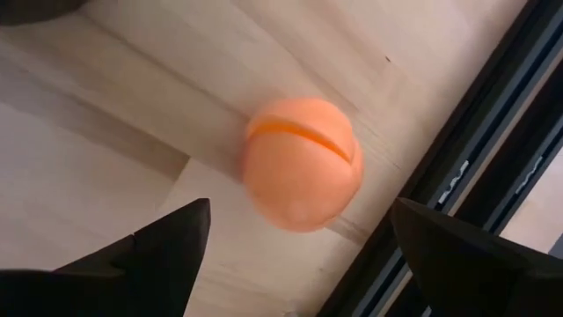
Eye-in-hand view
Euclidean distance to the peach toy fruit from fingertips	0.023 m
